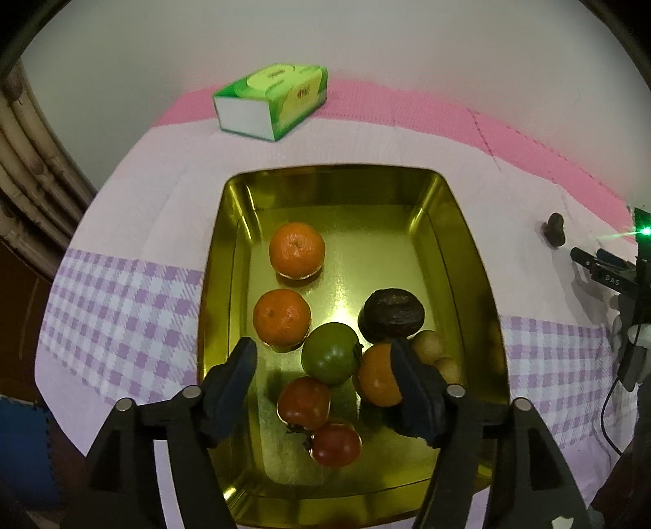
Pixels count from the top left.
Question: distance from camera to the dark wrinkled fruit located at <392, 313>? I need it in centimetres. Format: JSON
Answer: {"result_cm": 15.1}

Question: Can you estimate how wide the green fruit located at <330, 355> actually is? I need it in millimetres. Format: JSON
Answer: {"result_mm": 35}

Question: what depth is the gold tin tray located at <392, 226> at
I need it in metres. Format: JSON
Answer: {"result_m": 0.210}

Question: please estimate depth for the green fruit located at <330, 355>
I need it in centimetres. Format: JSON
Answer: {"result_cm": 13.7}

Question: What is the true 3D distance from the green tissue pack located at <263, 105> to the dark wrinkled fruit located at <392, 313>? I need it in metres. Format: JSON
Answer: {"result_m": 0.246}

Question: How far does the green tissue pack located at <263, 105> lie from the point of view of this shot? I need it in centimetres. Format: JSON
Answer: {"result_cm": 22.2}

